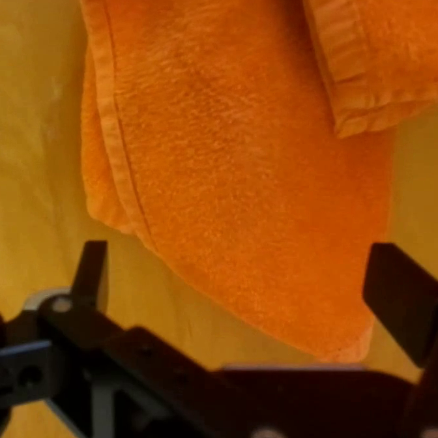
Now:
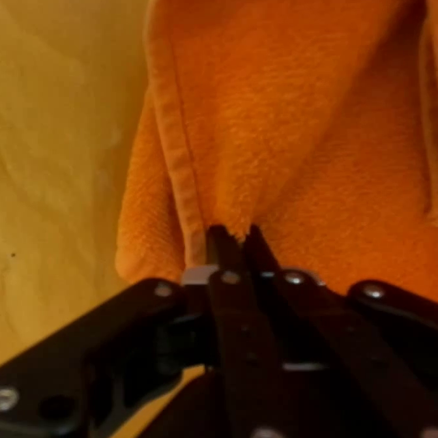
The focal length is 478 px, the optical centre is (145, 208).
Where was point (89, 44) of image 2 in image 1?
[22, 10]
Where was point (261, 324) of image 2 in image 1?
on the gripper
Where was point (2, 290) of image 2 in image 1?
out of view
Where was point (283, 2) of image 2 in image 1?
out of view
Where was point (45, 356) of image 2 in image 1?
on the gripper
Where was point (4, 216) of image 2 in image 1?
out of view
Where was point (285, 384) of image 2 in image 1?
on the gripper
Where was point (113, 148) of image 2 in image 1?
[55, 102]
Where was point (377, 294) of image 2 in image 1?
on the gripper
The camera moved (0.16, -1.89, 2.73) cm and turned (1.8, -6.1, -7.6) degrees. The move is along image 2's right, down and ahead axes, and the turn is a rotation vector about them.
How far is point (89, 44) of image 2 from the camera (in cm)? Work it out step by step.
In image 1: (22, 10)
Lens distortion: small
Corrected for the turn = (22, 10) rotated by (-1.8, 6.1, 7.6) degrees = (101, 20)
Disparity in y = 20 - 44 = -24 px
Pixels from centre = 20 - 208 = -188 px
Depth = (focal length * move down - pixels from centre * move ahead) / disparity = (478 * (-1.89) - (-188) * 2.73) / (-24) = (-903.42 - (-513.24)) / (-24) = -390.18 / (-24) = 16.3 cm
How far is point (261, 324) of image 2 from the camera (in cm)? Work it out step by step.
In image 1: it moves with the camera, so can't triangulate
Depth by eye: about 10.0 cm
